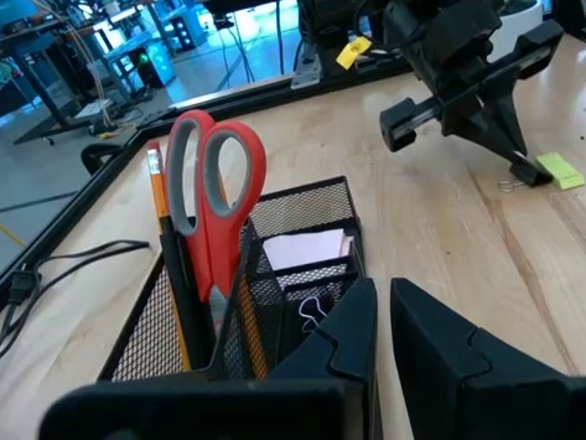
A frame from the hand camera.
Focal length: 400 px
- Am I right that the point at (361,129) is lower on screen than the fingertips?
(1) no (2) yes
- 1
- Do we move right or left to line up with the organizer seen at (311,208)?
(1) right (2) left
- 2
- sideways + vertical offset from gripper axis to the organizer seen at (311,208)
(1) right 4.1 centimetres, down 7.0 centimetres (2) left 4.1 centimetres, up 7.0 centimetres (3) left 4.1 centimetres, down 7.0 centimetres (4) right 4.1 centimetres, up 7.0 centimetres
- 3
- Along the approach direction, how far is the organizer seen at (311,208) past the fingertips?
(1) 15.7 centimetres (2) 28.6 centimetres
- 2
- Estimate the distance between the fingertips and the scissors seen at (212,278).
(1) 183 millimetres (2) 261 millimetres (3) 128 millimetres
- 3
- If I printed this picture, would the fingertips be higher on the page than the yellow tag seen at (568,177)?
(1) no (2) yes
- 1
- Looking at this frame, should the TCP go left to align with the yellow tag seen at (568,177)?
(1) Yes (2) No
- 2
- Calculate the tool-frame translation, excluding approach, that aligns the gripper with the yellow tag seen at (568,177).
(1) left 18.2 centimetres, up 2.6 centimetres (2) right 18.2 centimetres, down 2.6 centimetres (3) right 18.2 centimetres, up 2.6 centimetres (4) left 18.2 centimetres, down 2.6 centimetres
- 2
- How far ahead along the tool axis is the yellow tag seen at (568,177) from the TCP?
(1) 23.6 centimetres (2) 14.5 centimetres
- 1
